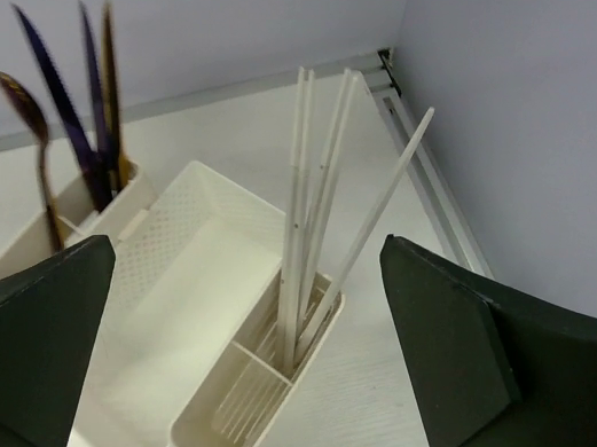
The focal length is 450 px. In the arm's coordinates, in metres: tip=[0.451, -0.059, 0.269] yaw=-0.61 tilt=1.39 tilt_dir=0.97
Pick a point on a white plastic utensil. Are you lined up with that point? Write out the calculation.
White plastic utensil: at (305, 342)
Spot straight below the gripper: (266, 341)
Gap right in the picture ≈ 0.025 m
Gap up in the picture ≈ -0.002 m
Picture right, in the arm's axes = (cos(yaw), sin(yaw)) = (cos(-0.61), sin(-0.61)) = (0.820, -0.573)
Picture up, in the arm's axes = (-sin(yaw), cos(yaw)) = (0.573, 0.820)
Move = gap right × picture right + gap up × picture up = 0.025 × (0.820, -0.573) + (-0.002) × (0.573, 0.820) = (0.019, -0.016) m
Goal = tip + move = (0.451, -0.059) + (0.019, -0.016) = (0.470, -0.075) m
Length of the move = √(0.019² + (-0.016)²) = 0.025 m
Lined up (within 0.02 m)? 0.025 ≥ 0.02, so no
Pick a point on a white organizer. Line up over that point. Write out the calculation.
White organizer: at (185, 334)
Spot straight below the gripper: (266, 341)
Gap right in the picture ≈ -0.076 m
Gap up in the picture ≈ 0.028 m
Picture right, in the arm's axes = (cos(yaw), sin(yaw)) = (cos(-0.61), sin(-0.61)) = (0.820, -0.573)
Picture up, in the arm's axes = (-sin(yaw), cos(yaw)) = (0.573, 0.820)
Move = gap right × picture right + gap up × picture up = -0.076 × (0.820, -0.573) + 0.028 × (0.573, 0.820) = (-0.046, 0.067) m
Goal = tip + move = (0.451, -0.059) + (-0.046, 0.067) = (0.405, 0.008) m
Length of the move = √((-0.046)² + 0.067²) = 0.081 m
Lined up before moving (within 0.02 m)? 0.081 ≥ 0.02, so no
